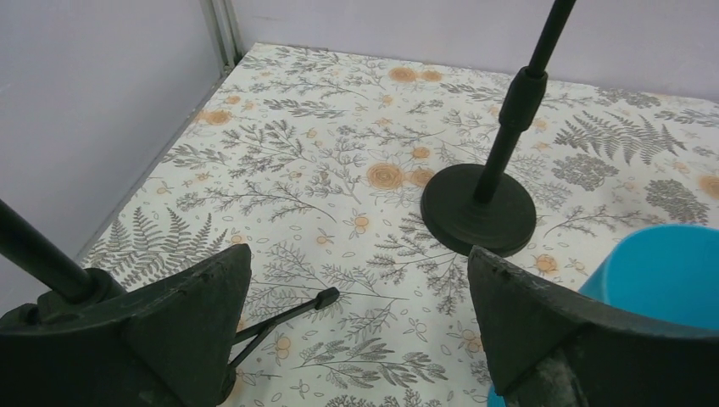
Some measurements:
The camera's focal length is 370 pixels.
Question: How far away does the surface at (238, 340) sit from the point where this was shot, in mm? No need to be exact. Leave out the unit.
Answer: 229

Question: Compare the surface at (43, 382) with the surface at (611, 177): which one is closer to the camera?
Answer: surface at (43, 382)

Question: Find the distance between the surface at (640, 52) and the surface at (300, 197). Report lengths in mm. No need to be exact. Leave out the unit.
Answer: 478

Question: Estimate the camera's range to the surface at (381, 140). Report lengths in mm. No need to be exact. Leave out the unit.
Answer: 426

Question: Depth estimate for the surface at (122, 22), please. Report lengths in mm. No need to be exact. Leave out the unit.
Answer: 375

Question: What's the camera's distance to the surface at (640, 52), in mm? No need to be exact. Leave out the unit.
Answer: 470

